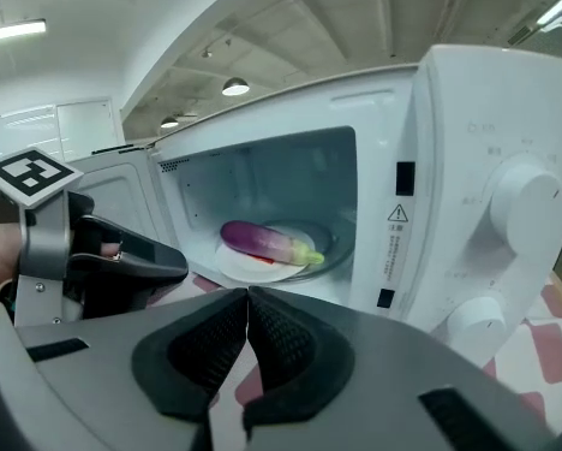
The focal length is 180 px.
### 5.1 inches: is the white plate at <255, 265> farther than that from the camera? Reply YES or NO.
YES

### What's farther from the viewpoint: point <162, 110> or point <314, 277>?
That would be point <162, 110>.

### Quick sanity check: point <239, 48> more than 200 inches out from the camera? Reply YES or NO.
NO

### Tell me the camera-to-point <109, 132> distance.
I'd estimate 77.2 inches.

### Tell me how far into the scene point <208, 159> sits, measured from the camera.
13.6 inches or so.

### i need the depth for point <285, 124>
5.2 inches.

